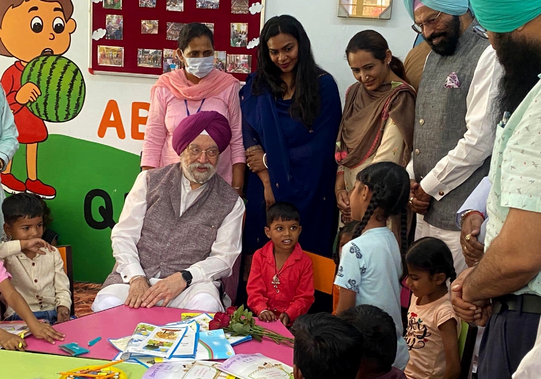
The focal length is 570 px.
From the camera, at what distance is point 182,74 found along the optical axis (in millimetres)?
3619

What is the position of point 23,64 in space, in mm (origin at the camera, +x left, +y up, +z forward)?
(1898, 958, 4344)

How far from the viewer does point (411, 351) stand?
2.44 metres

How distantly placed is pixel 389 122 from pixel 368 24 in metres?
1.07

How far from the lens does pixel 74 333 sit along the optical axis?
6.71 feet

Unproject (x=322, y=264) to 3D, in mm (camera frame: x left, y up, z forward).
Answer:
(-272, -391, 2947)

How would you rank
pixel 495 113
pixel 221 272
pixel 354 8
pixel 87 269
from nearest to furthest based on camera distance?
pixel 495 113
pixel 221 272
pixel 354 8
pixel 87 269

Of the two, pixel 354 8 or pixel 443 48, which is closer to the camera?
pixel 443 48

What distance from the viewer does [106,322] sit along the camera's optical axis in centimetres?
215

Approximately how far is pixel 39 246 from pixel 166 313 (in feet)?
3.63

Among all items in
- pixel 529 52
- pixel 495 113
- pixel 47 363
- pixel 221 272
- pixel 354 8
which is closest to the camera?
pixel 529 52

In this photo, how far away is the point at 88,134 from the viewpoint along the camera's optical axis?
4.37 meters

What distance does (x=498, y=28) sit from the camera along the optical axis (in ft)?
4.78

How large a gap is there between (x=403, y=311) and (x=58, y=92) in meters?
3.01

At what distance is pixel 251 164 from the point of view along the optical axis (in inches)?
135

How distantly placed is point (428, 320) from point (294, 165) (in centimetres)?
136

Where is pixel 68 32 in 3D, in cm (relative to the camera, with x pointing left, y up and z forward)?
(152, 118, 427)

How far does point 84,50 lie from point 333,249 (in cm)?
238

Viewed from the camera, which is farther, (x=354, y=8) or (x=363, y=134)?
(x=354, y=8)

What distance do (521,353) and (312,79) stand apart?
2192 millimetres

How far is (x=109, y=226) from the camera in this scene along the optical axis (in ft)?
14.5

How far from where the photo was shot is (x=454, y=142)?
2.67 m

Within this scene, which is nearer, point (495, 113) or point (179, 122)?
point (495, 113)
